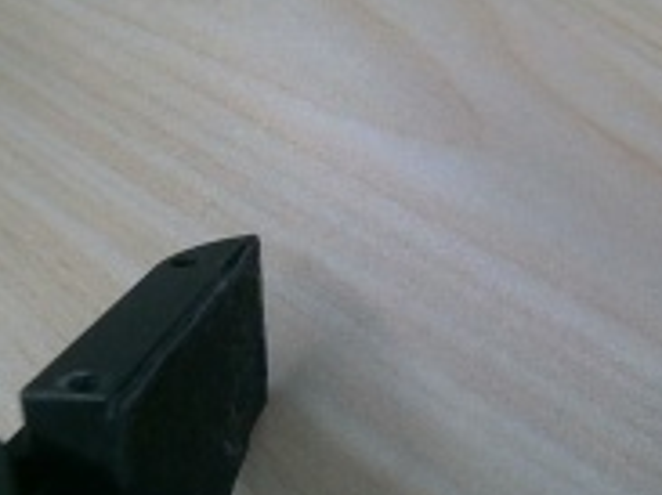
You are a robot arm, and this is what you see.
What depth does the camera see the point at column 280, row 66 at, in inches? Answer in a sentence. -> The camera sees the point at column 280, row 66 at a depth of 5.3in.
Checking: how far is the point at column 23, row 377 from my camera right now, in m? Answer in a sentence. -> The camera sees the point at column 23, row 377 at a depth of 0.115m.
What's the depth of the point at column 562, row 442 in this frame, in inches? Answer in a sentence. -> From the viewpoint of this photo, the point at column 562, row 442 is 3.9in away.
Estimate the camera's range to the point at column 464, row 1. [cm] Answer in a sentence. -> The range from the camera to the point at column 464, row 1 is 13.6cm.
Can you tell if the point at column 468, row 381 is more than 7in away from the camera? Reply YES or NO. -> NO.
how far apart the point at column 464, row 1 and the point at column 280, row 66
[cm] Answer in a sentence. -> The distance separating the point at column 464, row 1 and the point at column 280, row 66 is roughly 3.4cm.
